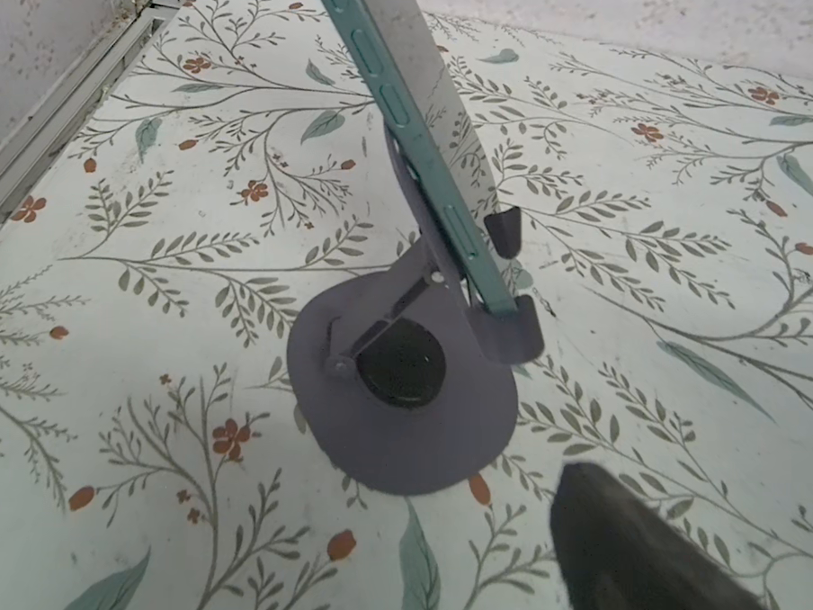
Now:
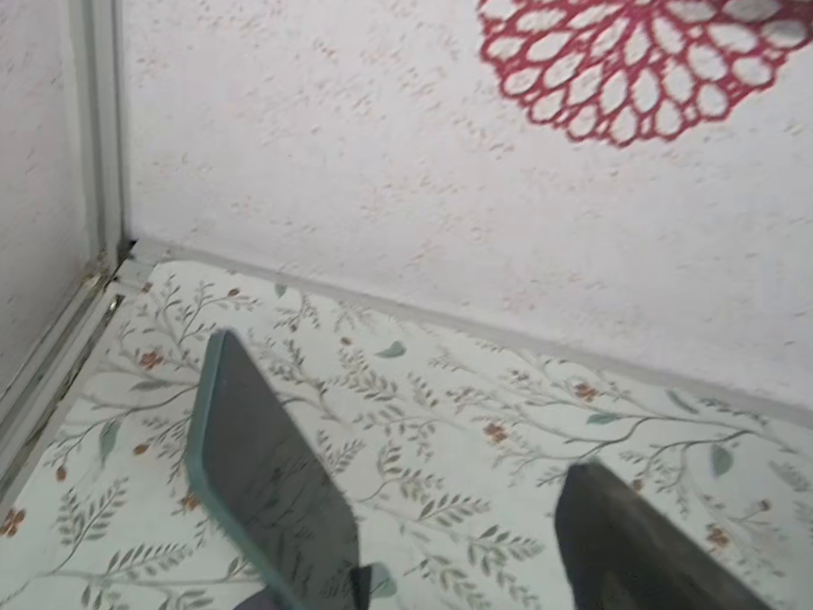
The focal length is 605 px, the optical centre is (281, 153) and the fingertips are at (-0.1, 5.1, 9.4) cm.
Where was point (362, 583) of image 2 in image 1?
[506, 228]
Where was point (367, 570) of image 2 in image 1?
[511, 214]
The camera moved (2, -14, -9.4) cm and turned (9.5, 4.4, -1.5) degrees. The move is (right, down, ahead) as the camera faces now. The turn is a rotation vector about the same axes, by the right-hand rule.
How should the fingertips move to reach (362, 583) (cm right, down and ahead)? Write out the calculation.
Same point in image 1: (506, 228)
Lens distortion: small, but non-square pixels can throw off triangulation
Depth by eye ≈ 30.0 cm
Right of the camera ≈ 4.1 cm
Down from the camera ≈ 20.0 cm
From the fingertips = (right, down, depth) − fingertips = (4.1, 20.0, 30.0) − (-0.1, 5.1, 9.4) = (4.2, 14.9, 20.6) cm
Would the fingertips close on that exact spot? no
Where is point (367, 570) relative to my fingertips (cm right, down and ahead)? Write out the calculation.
Same point in image 1: (511, 214)
Lens distortion: small, but non-square pixels can throw off triangulation
Depth by eye ≈ 30.6 cm
Right of the camera ≈ 4.4 cm
Down from the camera ≈ 19.8 cm
From the fingertips = (right, down, depth) − fingertips = (4.4, 19.8, 30.6) − (-0.1, 5.1, 9.4) = (4.5, 14.7, 21.2) cm
Would the fingertips close on that exact spot? no
